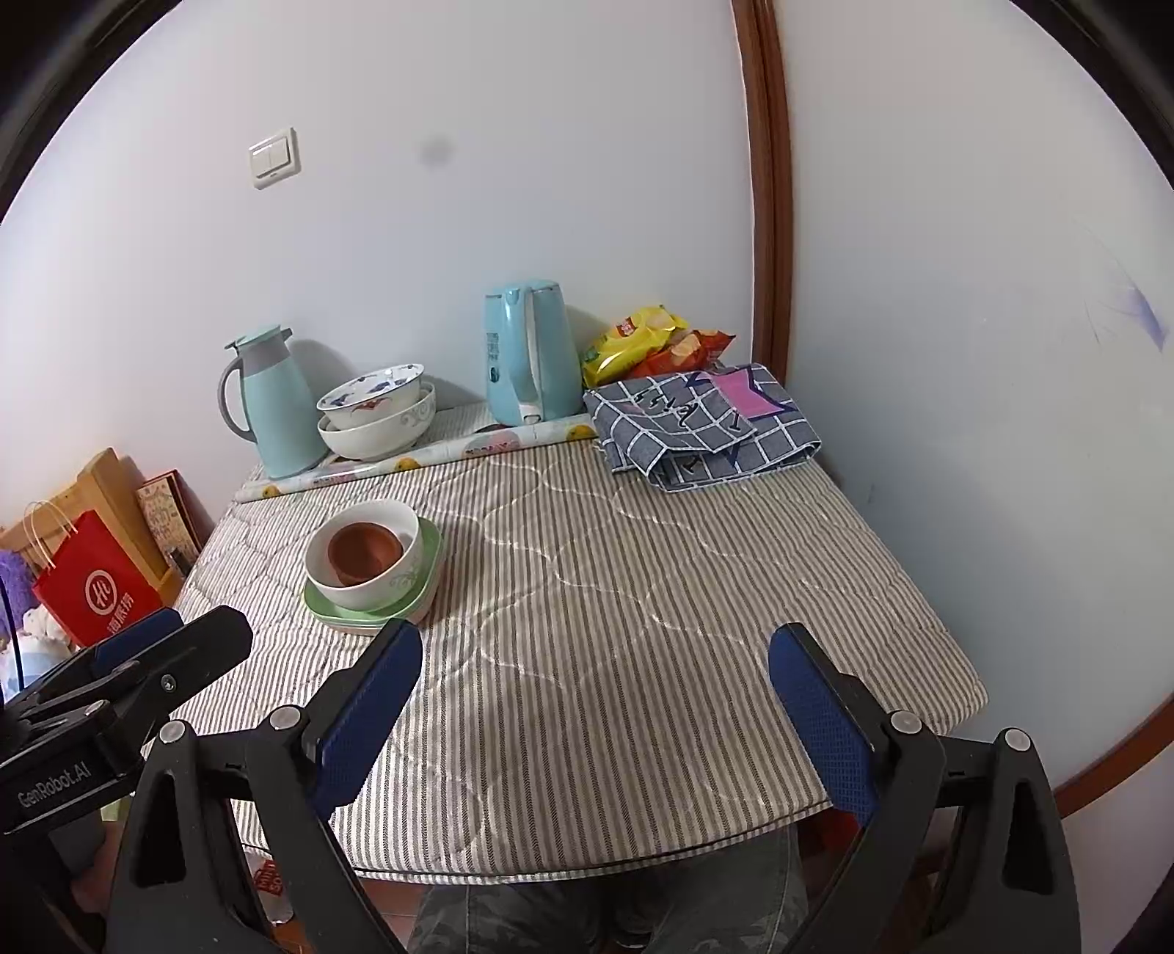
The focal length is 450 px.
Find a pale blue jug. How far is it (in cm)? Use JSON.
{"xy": [275, 392], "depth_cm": 54.8}
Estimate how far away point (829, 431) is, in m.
0.678
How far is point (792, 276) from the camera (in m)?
0.660
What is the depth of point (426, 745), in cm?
29.3
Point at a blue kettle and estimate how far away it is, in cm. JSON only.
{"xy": [532, 362], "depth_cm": 55.4}
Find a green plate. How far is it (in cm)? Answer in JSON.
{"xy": [417, 601], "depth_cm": 36.6}
